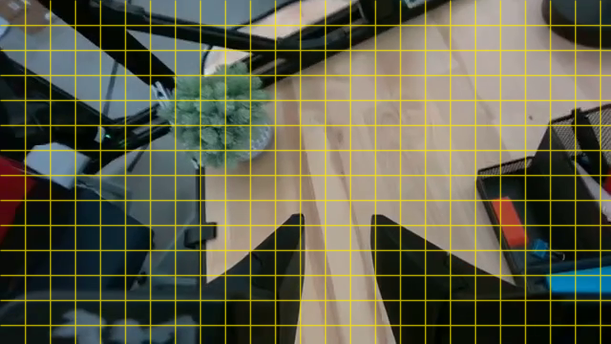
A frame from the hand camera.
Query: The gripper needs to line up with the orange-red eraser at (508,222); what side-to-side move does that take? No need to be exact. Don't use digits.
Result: nineteen centimetres right
